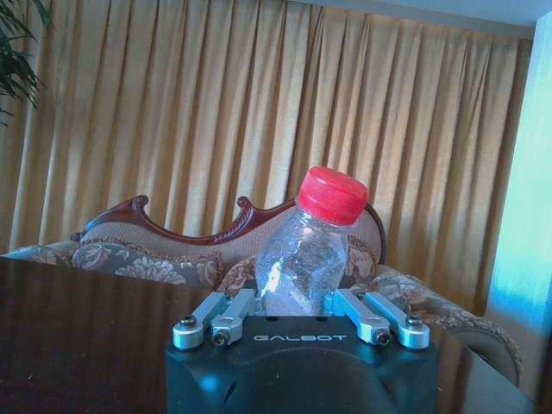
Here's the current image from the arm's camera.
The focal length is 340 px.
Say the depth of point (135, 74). 236 centimeters
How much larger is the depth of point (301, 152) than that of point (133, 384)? 205 centimeters
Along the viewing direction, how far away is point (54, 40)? 233 centimeters
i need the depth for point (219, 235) 187 centimeters
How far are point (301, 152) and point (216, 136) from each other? 61 centimeters
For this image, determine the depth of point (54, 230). 239 centimeters
